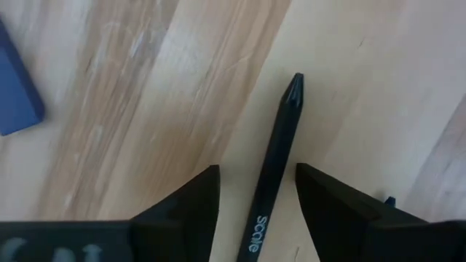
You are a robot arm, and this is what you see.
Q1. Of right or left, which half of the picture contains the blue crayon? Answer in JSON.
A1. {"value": "left"}

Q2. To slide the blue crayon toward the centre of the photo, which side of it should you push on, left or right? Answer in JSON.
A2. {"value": "left"}

